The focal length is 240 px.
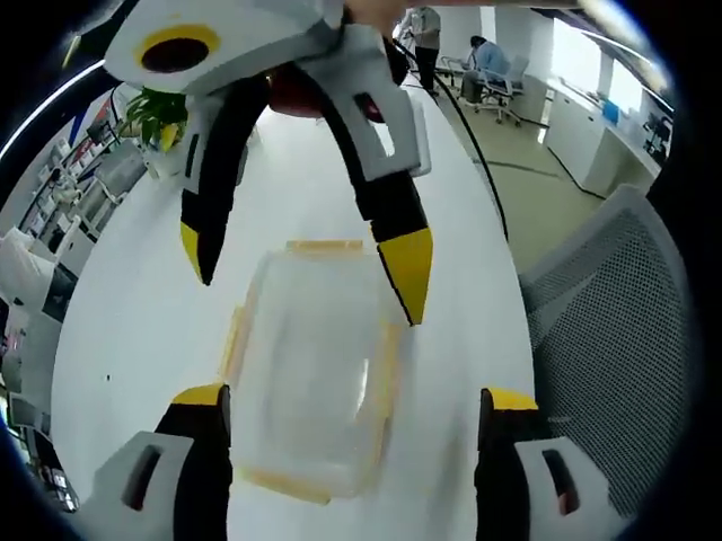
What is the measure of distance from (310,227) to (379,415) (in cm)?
23.5

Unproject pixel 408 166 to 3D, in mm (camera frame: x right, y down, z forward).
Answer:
(18, -40, 77)

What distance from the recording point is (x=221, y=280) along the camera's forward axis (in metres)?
0.28

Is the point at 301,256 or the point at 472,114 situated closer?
the point at 301,256

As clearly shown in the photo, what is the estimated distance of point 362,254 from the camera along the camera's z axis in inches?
10.60

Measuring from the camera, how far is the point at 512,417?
66 mm

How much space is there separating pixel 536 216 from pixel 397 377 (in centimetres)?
176.6

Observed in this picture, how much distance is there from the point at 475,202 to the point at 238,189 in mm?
405

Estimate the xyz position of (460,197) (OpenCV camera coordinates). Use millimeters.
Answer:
(145, -114, 302)

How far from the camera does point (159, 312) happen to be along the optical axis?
26.7 cm

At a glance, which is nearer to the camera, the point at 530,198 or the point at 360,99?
the point at 360,99

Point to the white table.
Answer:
[135, 328]

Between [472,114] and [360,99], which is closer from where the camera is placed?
[360,99]

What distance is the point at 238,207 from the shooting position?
1.165ft

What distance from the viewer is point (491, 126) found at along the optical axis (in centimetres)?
207.0

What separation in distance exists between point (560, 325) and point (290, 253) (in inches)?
12.54

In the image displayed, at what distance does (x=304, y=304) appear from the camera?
245 mm

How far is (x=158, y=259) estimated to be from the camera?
1.082 feet

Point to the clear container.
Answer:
[310,372]
